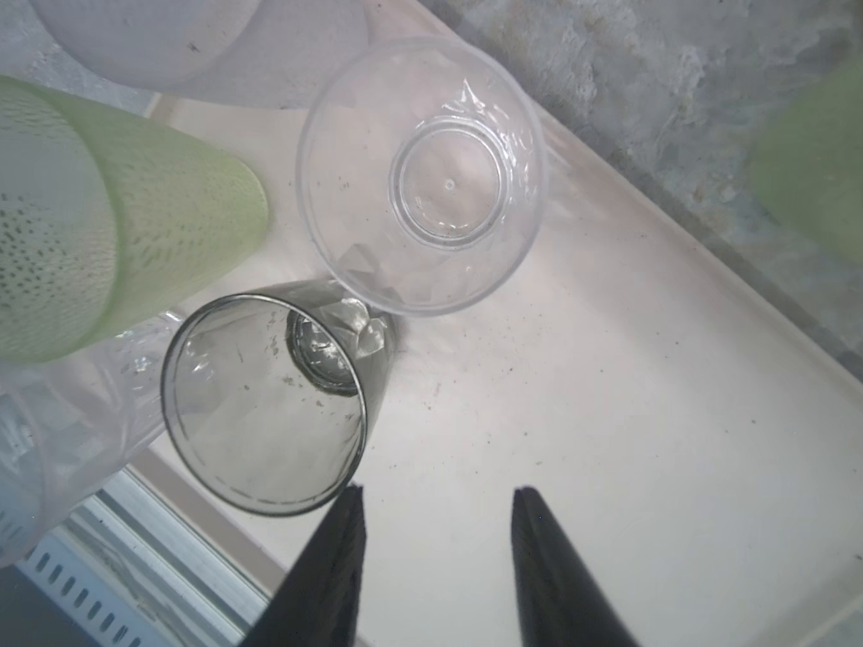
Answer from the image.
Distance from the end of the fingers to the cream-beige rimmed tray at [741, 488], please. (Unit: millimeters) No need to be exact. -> 181 millimeters.
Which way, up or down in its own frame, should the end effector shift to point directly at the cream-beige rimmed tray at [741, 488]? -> Down.
